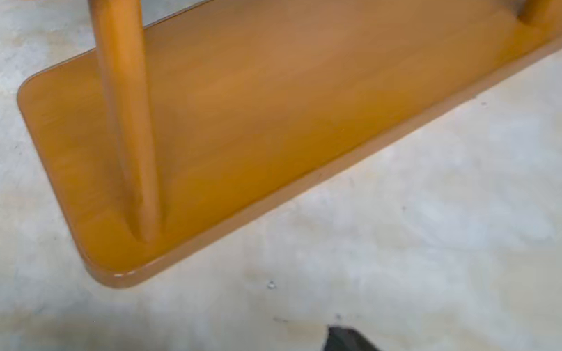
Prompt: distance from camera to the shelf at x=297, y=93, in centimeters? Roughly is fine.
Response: 27

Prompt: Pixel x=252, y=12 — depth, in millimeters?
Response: 313

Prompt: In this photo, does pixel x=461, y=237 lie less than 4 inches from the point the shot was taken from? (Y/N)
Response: N

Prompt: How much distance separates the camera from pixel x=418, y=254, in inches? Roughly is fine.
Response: 9

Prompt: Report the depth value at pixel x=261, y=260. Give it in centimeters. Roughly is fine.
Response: 21

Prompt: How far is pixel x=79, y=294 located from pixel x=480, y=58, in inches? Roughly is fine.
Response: 9

